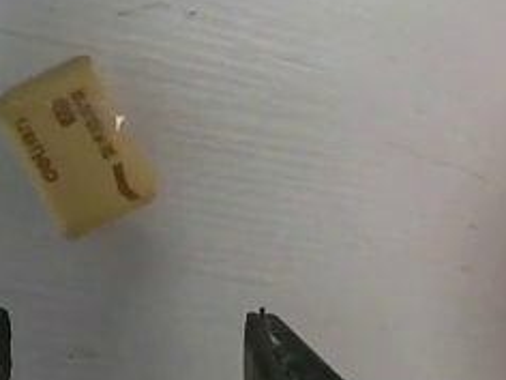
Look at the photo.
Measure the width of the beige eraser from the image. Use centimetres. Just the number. 2.2
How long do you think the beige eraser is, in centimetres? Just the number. 3.3
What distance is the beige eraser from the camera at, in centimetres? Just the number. 17.5
